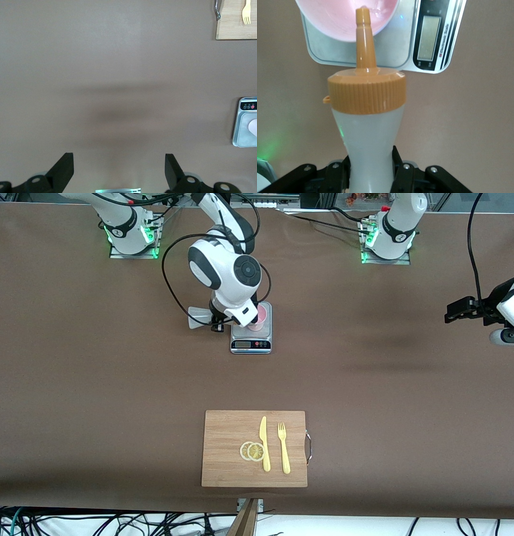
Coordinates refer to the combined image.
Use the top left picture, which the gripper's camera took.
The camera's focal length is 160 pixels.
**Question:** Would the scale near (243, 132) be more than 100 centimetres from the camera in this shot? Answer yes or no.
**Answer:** no

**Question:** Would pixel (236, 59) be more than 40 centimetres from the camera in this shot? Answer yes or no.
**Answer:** yes

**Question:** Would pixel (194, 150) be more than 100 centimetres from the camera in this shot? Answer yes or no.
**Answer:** no

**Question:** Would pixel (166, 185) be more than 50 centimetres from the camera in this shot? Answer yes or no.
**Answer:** yes

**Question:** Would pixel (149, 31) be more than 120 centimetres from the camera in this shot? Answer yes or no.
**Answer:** no

